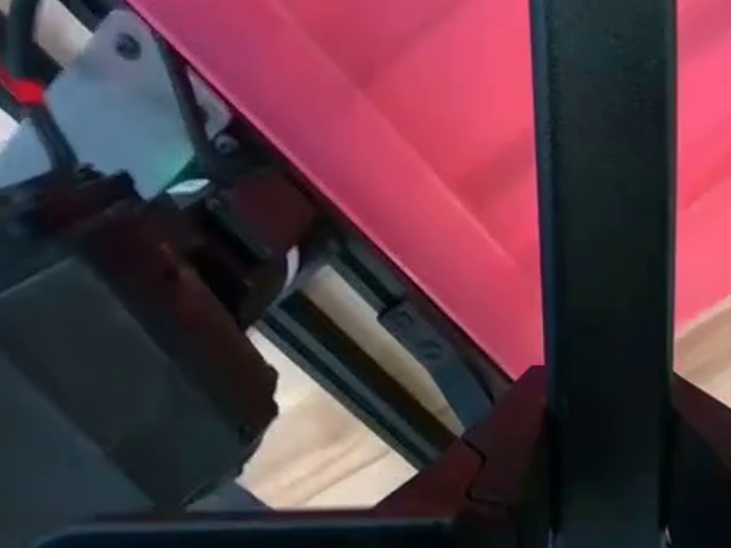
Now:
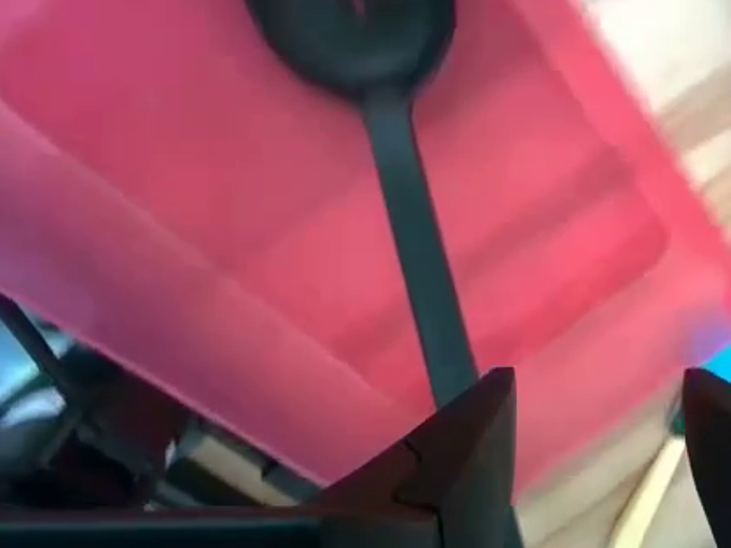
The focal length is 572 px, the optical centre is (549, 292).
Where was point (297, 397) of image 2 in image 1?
[421, 244]
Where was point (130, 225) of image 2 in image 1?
[274, 30]
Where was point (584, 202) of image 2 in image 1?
out of view
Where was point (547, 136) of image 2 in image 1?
out of view
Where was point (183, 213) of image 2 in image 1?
[322, 18]
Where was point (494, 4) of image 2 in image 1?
out of view
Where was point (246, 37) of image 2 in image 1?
out of view
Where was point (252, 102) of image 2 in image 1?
out of view
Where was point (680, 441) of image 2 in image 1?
out of view
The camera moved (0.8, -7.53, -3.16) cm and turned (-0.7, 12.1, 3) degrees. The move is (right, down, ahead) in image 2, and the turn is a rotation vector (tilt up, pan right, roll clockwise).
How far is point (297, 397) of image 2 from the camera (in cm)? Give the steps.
In image 1: (421, 244)
Lens distortion: small
With the camera's turn undone = (421, 244) rotated by (0.7, -12.1, -3) degrees = (283, 244)
Disparity in y = 244 - 397 = -153 px
Pixels from centre = 244 - 292 = -48 px
Depth = (focal length * move down - pixels from centre * move ahead) / disparity = (572 * (-7.53) - (-48) * (-3.16)) / (-153) = (-4307.16 - 151.68) / (-153) = -4458.84 / (-153) = 29.1 cm
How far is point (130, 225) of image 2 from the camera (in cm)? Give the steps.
In image 1: (274, 30)
Lens distortion: small
With the camera's turn undone = (274, 30) rotated by (0.7, -12.1, -3) degrees = (87, 3)
Disparity in y = 3 - 225 = -222 px
Pixels from centre = 3 - 292 = -289 px
Depth = (focal length * move down - pixels from centre * move ahead) / disparity = (572 * (-7.53) - (-289) * (-3.16)) / (-222) = (-4307.16 - 913.24) / (-222) = -5220.4 / (-222) = 23.5 cm
